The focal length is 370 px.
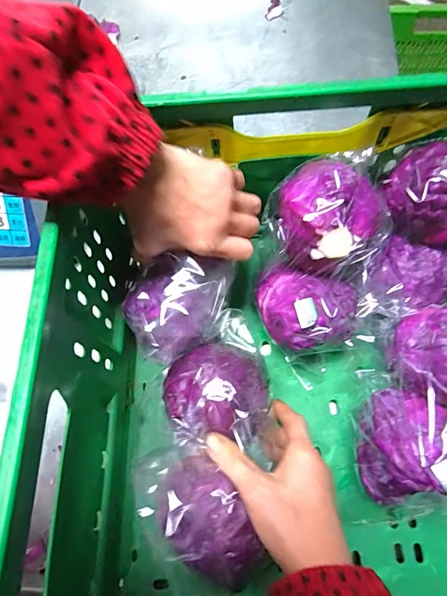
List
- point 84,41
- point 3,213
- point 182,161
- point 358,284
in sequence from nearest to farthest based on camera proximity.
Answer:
point 84,41, point 182,161, point 358,284, point 3,213

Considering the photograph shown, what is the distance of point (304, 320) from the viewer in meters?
0.340

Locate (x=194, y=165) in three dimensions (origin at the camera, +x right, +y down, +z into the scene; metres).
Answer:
(-0.023, -0.104, 0.288)

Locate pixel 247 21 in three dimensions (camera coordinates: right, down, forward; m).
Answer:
(0.038, -0.447, 0.592)

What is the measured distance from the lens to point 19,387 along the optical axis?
21.0 centimetres

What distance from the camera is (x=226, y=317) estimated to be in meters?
0.354

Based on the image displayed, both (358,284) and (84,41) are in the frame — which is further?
(358,284)

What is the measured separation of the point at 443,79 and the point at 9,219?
0.463m

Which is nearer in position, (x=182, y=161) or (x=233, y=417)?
(x=182, y=161)

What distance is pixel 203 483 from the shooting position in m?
0.291

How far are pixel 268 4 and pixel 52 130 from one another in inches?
22.89

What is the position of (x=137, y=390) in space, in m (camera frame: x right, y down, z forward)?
(-0.096, 0.102, 0.406)

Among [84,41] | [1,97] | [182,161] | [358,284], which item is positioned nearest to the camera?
[1,97]

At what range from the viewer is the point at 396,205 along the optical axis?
343 millimetres

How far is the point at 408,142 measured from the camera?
342 mm

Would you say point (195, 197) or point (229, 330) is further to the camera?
point (229, 330)

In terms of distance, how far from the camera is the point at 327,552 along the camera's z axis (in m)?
0.234

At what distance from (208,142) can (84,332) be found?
7.97 inches

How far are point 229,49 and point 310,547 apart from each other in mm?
671

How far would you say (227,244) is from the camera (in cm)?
31.2

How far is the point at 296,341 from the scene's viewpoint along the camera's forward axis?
0.357 metres

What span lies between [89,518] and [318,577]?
0.625 ft

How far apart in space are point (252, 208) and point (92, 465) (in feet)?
0.868
